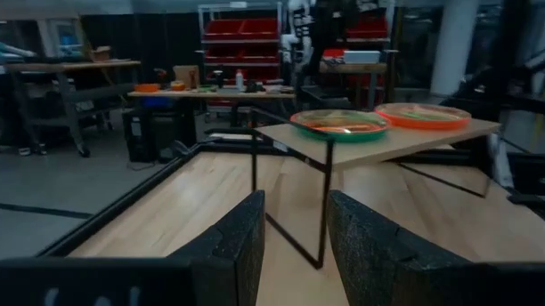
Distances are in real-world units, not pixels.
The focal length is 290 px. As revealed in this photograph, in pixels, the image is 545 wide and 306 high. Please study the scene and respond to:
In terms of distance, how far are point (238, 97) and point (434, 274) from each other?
3.009 m

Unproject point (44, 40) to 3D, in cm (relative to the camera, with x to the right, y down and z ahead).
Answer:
(-336.3, -165.8, 423.8)

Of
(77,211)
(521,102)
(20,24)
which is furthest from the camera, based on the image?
(20,24)

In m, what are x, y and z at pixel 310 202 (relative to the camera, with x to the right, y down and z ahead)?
(0.072, 0.095, 0.553)

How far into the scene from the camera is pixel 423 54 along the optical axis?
15.062ft

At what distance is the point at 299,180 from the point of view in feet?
2.123

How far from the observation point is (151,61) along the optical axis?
4.563 metres

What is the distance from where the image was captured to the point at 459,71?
4503 millimetres

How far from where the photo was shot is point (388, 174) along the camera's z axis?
2.199 ft

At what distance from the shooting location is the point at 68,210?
228.9 centimetres

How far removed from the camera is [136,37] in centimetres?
450.0

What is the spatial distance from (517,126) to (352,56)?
8.784 feet

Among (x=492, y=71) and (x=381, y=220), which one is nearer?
(x=381, y=220)

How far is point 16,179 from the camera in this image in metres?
2.879

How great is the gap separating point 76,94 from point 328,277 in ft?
12.689

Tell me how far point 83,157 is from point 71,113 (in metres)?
0.530

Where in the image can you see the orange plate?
[422,115]

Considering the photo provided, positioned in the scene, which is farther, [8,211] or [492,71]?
[8,211]

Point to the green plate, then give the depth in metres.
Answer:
[338,124], 0.483 metres
